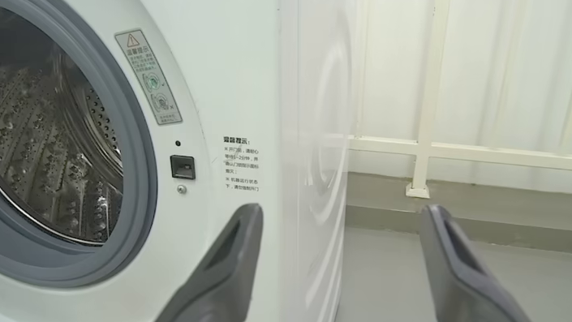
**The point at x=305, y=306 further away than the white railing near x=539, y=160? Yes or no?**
No

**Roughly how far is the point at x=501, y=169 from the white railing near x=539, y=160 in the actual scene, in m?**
~0.150 m

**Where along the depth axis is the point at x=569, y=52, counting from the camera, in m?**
~0.961 m

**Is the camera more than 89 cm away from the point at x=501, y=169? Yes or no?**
Yes

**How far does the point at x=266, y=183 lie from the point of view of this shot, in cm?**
~32.5 cm

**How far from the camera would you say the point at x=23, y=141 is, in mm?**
~633 mm

